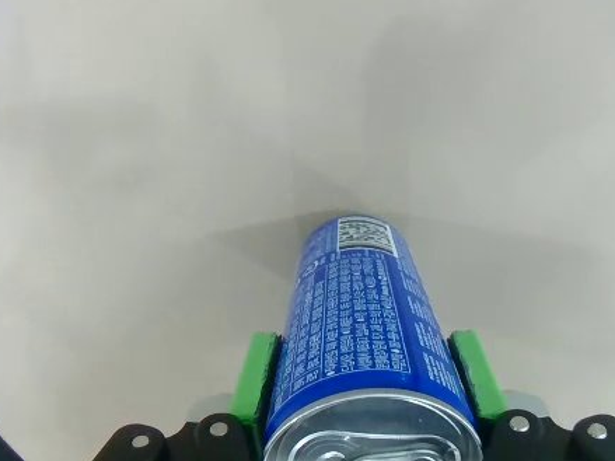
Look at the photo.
1. Which has the larger depth value, pixel (258, 84) or pixel (83, 381)?
Pixel (83, 381)
2. Distance between pixel (84, 446) and pixel (83, 381) please
5 cm
3. how far away is pixel (35, 201) from the camera in this shot
24 cm
4. Length of the straight line joining pixel (336, 49) and pixel (10, 209)?
18 cm
5. Depth reading at pixel (10, 209)?
24 cm
6. Which of pixel (521, 366) and pixel (336, 49) is at the greater distance from the camera?
Pixel (521, 366)
